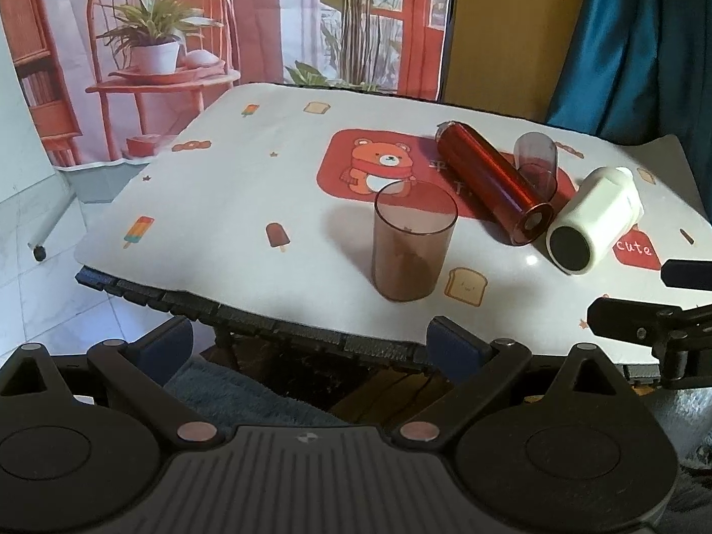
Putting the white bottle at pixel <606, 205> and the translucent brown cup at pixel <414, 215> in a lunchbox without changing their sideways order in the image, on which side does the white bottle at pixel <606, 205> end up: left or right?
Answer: Right.
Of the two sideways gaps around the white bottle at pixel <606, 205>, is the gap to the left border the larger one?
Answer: Yes.
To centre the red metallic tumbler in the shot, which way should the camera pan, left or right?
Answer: Right.
